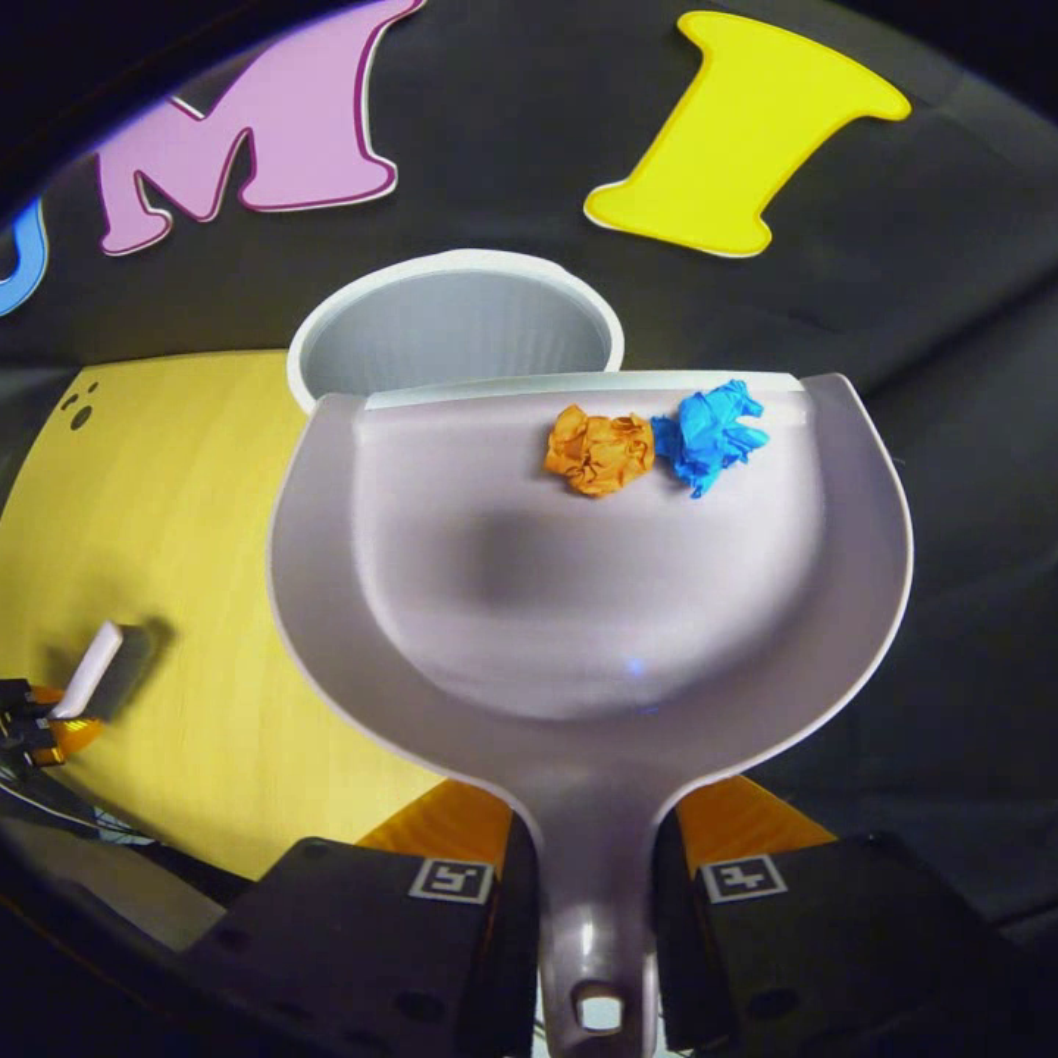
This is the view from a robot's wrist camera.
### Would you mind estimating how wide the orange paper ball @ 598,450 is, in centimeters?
4.0

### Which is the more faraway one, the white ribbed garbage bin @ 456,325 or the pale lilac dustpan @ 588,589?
white ribbed garbage bin

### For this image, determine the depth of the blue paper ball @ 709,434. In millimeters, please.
166

